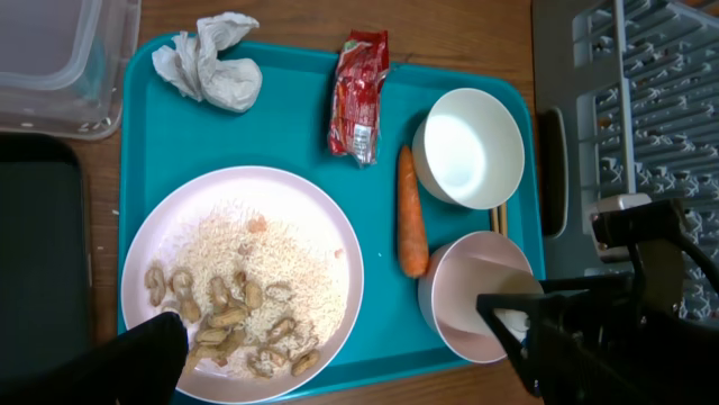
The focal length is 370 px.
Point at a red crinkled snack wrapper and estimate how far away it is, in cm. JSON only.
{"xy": [363, 65], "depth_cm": 34.8}
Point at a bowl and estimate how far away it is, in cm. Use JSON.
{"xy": [467, 147], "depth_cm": 39.3}
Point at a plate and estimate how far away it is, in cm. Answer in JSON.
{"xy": [245, 189], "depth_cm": 30.6}
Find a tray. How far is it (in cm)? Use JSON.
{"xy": [185, 140], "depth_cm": 30.4}
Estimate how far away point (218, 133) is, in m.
0.31
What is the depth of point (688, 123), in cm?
44.6
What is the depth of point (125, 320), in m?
0.26
